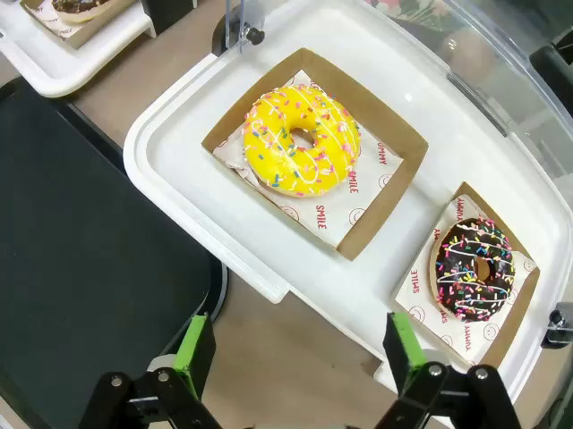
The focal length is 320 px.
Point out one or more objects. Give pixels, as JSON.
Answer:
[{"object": "dark chocolate sprinkled ring donut", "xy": [474, 269]}]

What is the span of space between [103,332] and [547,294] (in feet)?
1.533

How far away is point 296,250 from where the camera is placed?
0.260 metres

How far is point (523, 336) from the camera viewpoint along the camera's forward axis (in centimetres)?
27.5

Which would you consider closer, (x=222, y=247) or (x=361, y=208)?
(x=222, y=247)

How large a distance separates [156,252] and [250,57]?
0.195 metres

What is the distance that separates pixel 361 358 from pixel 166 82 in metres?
0.308

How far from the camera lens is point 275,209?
0.263m

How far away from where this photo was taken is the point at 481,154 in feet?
1.004

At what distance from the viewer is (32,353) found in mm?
215

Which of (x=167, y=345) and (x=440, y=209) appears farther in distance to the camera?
(x=440, y=209)

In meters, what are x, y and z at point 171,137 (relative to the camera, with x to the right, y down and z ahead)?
(-0.097, -0.071, 0.254)

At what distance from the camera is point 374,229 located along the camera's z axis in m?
0.251

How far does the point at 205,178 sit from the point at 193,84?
84 mm

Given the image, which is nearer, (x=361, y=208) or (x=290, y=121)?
(x=290, y=121)

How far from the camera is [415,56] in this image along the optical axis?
0.307 m

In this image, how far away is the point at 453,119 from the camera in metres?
0.307

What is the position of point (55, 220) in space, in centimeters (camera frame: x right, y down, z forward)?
(-20.8, -0.1, 23.9)
